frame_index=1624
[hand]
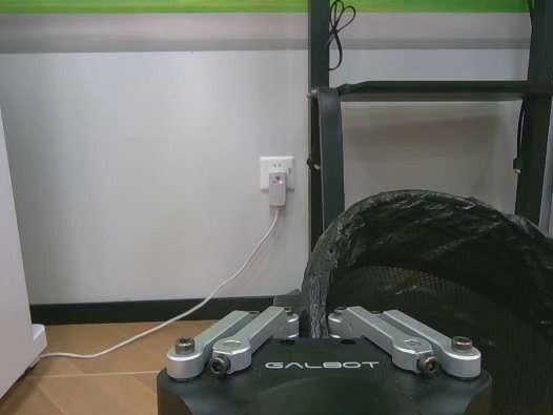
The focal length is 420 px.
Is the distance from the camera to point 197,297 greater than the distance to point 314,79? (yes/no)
yes
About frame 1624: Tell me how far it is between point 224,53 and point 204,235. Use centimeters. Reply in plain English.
I get 45.1 centimetres.
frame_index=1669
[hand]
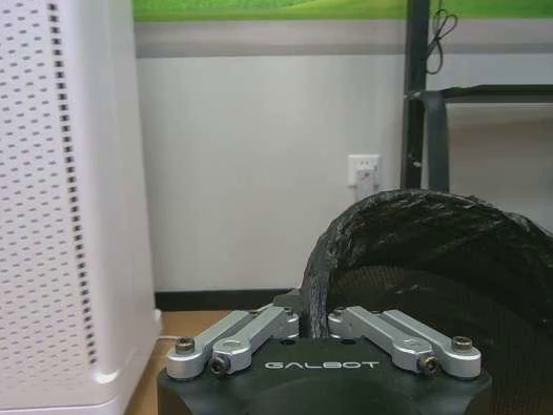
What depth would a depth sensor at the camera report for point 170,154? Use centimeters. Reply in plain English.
It's roughly 108.2 centimetres from the lens.
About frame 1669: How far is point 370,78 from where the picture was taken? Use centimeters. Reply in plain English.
Its depth is about 105.0 centimetres.
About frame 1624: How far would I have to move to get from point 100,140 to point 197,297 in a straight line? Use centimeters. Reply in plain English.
Just about 46.5 centimetres.
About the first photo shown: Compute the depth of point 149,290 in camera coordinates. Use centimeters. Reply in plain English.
Somewhere near 108.9 centimetres.
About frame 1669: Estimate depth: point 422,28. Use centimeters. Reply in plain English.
That's 89.6 centimetres.
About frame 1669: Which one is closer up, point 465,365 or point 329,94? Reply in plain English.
Point 465,365 is closer.
